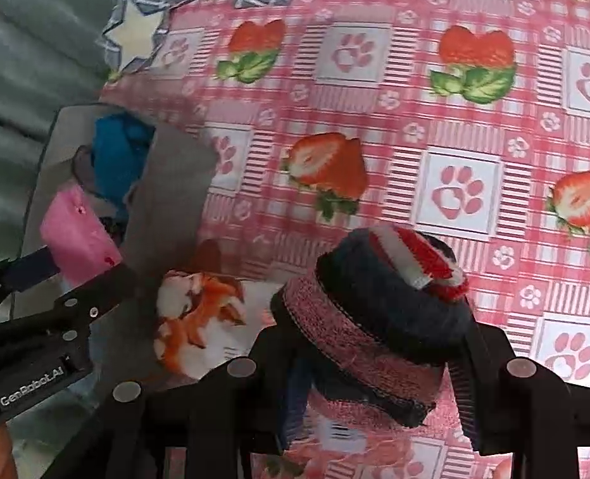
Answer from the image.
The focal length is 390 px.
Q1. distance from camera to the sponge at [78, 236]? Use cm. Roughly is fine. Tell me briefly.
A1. Maybe 20 centimetres.

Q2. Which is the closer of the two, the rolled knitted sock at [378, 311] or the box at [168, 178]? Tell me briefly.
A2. Should be the rolled knitted sock.

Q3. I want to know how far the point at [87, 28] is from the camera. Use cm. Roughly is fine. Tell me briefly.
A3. Around 79 centimetres.

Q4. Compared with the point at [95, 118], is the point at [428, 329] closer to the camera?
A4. Yep

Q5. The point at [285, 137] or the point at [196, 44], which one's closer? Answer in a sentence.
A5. The point at [285, 137] is nearer the lens.

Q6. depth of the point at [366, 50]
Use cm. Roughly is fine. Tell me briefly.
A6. 35 centimetres, roughly.

